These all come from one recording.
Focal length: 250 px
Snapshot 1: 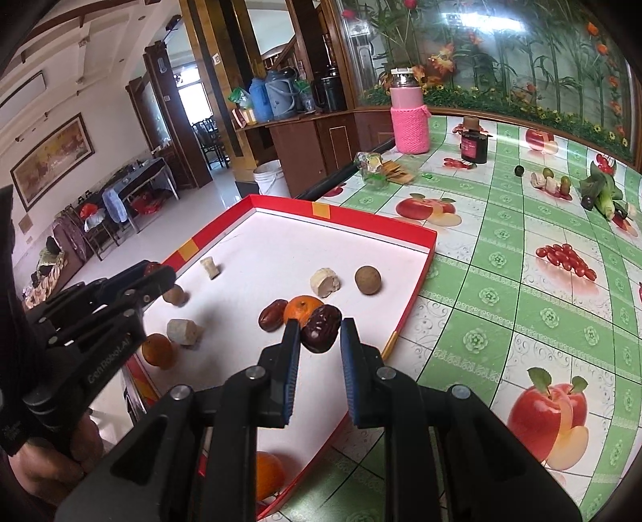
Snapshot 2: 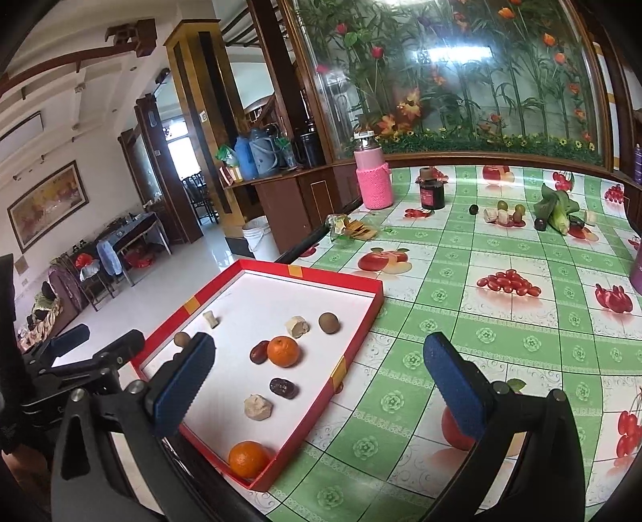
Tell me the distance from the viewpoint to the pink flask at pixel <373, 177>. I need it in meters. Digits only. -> 0.524
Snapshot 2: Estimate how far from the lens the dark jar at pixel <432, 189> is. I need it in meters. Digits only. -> 0.474
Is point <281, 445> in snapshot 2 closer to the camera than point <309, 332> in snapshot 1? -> No.
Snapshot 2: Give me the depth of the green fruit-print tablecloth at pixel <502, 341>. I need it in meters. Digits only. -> 0.193
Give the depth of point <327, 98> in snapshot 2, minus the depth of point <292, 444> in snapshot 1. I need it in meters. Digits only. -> 1.172
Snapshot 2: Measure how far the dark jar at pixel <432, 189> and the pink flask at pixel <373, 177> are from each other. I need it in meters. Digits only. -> 0.136
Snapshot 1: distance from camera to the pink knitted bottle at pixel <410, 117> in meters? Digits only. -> 0.394
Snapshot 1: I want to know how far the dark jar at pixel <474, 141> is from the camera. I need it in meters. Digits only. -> 0.353
